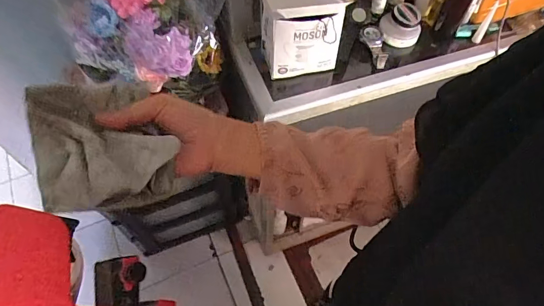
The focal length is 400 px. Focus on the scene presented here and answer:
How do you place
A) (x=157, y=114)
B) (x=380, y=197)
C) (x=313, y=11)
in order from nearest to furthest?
(x=157, y=114) < (x=380, y=197) < (x=313, y=11)

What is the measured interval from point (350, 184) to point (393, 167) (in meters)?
0.051

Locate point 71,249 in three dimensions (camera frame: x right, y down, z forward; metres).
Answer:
(-0.140, 0.067, 0.297)

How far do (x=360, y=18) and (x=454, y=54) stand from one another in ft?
0.677

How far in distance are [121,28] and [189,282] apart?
1053mm

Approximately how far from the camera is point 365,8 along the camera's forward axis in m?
0.812

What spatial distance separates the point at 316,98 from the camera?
2.363ft

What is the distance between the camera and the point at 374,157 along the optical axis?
1.388 feet

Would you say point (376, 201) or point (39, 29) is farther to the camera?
point (39, 29)

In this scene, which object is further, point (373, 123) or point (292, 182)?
point (373, 123)

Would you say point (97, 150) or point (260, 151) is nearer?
point (97, 150)

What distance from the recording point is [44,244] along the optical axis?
11.07 inches

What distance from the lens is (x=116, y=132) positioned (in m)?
0.358

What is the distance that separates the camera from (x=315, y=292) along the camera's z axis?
144.6cm

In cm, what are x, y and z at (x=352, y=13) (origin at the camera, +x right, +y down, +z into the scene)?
(16.9, -28.8, 80.9)

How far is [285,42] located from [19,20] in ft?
2.094

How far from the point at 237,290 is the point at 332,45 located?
1110 mm

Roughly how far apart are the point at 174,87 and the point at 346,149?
0.451 meters

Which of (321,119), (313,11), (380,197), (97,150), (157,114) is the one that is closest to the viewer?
(97,150)

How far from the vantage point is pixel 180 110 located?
1.255 feet

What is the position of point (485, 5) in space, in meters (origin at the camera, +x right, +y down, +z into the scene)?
(0.433, -0.298, 0.768)

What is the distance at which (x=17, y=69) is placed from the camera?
39.49 inches

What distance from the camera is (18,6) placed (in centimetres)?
89.6
